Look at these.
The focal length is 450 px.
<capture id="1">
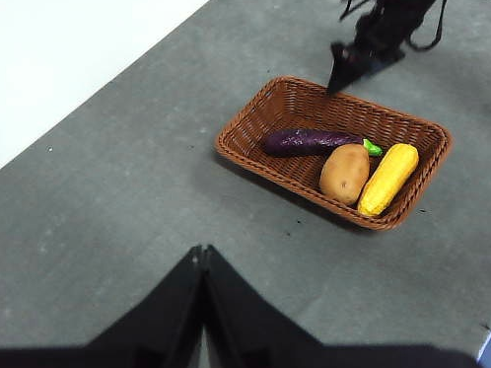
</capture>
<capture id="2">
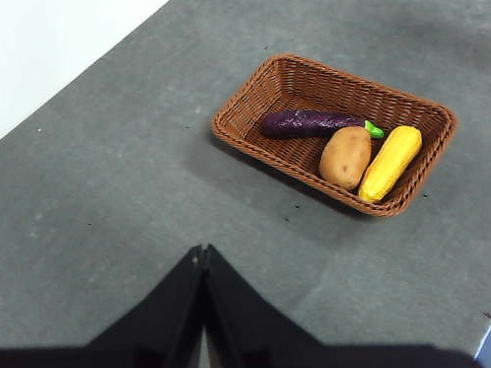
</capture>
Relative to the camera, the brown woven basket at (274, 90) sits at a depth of 72.5 cm.
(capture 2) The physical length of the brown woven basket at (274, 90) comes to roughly 28.7 cm.
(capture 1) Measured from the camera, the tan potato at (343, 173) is 58.7 cm away.
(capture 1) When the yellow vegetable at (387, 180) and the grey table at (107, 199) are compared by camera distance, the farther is the grey table.
